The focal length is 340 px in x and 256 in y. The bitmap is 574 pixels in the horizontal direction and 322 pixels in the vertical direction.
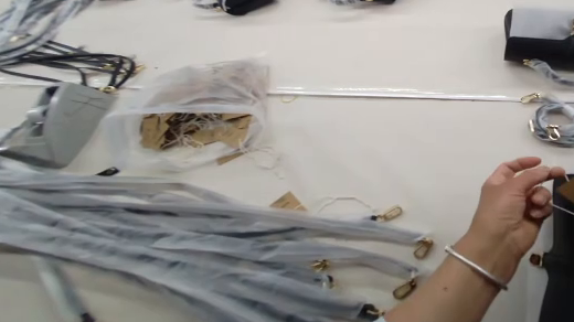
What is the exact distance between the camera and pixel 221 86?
30.26 inches

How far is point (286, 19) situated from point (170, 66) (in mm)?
320

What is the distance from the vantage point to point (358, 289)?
1.787 ft

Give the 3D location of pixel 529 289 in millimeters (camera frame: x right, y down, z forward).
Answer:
(287, 214, 425)

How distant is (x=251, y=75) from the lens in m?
0.79

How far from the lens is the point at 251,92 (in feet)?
2.51

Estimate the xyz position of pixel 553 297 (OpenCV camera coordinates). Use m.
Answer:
(0.259, 0.188, 0.345)

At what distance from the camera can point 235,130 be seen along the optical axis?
0.79 meters

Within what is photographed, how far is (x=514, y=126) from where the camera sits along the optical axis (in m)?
0.50

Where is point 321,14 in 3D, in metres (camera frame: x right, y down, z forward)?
(0.055, -0.480, 0.823)

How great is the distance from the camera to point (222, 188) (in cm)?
74.0

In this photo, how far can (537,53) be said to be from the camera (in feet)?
1.53

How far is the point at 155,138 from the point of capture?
2.810 ft
